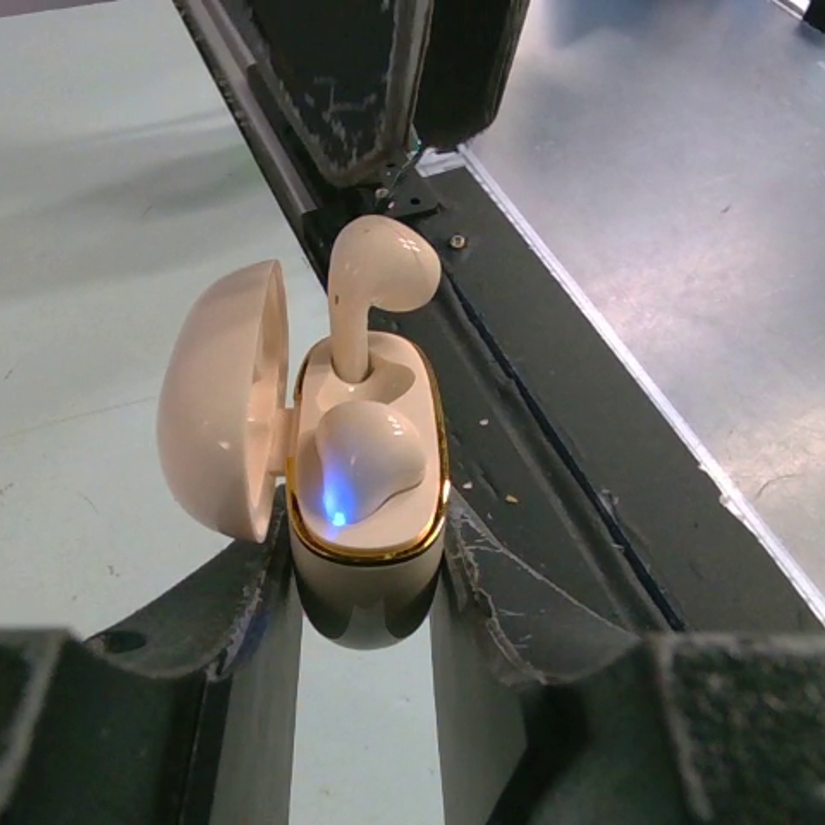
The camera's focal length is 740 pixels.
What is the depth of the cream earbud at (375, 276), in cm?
12.2
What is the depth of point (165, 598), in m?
0.092
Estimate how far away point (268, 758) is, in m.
0.089
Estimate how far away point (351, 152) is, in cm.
10.2
